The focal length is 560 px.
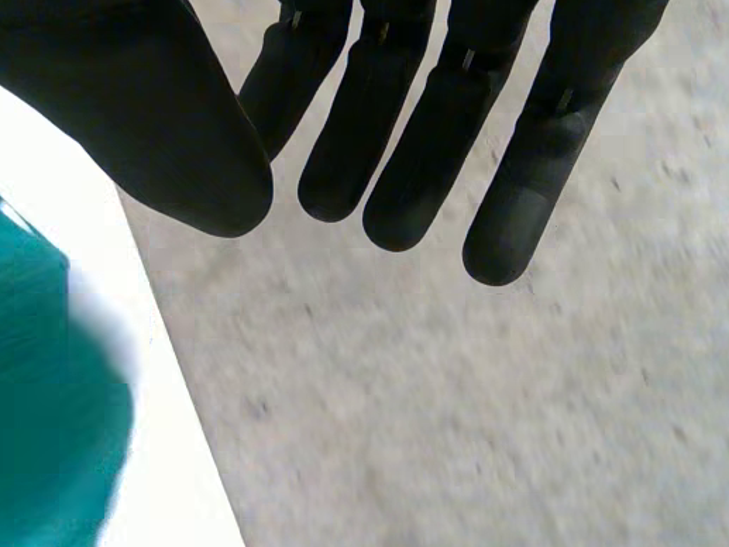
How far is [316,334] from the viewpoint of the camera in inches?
24.29

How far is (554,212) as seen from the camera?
590mm

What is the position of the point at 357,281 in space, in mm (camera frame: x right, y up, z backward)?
(-9, -8, -617)

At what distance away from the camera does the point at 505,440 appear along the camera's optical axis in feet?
1.848

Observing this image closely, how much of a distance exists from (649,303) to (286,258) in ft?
1.238

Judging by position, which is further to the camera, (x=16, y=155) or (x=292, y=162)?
(x=292, y=162)

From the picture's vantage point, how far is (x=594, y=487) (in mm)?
542

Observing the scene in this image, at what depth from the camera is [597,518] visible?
53.8 cm

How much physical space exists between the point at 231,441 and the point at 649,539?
42.2cm

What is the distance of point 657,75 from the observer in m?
0.591

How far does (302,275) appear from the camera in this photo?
0.631 metres

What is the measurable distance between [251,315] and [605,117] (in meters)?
0.438

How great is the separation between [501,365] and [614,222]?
185mm

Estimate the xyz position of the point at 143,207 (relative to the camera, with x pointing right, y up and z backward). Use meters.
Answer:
(-0.280, 0.083, -0.684)

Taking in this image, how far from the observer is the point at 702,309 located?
54.9cm

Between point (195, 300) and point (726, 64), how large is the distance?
0.621 meters

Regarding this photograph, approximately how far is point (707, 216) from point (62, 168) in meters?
0.672

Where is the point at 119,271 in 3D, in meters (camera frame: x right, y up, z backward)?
(-0.276, 0.002, -0.606)

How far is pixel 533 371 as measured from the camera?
0.569 meters
